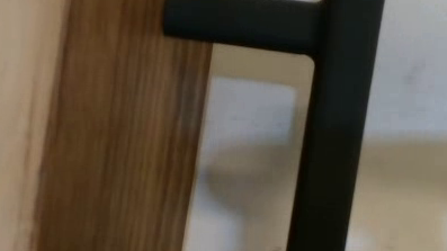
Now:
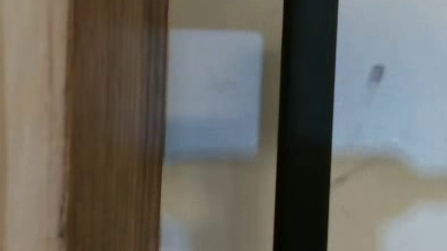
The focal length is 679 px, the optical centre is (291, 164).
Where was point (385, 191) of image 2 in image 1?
out of view
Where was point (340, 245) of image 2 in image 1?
out of view
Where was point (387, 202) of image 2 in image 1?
out of view
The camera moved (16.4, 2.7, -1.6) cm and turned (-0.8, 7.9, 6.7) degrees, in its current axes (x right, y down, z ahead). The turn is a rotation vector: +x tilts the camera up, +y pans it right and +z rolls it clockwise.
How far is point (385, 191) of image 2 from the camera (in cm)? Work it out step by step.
Match in image 1: out of view, so can't triangulate
Depth by eye ≈ 25.4 cm
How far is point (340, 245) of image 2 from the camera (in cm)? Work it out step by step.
Match in image 1: out of view, so can't triangulate
Depth by eye ≈ 25.5 cm
